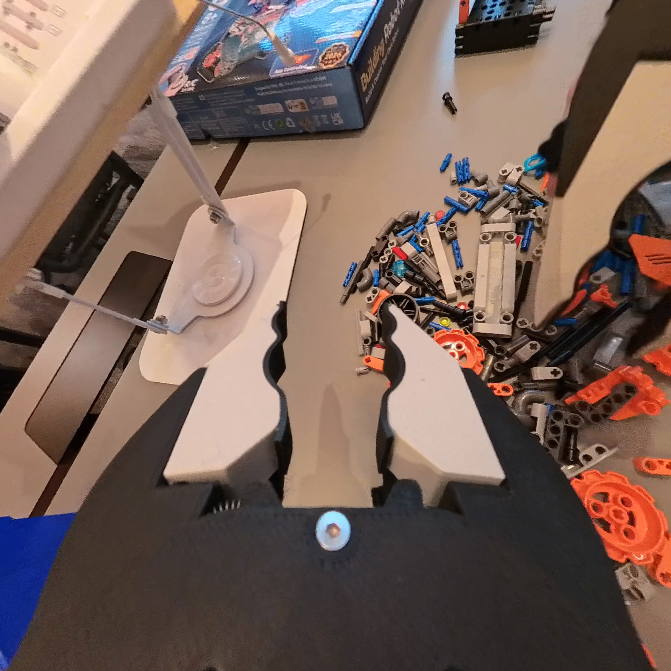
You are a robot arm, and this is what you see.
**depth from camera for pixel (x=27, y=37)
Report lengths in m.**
0.131

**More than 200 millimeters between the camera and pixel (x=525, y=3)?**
Yes.

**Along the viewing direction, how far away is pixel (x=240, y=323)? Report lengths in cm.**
27.6

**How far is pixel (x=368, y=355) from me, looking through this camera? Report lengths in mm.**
217

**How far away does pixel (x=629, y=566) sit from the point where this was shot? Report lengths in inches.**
5.3

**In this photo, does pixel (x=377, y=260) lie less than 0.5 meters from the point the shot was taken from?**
Yes.

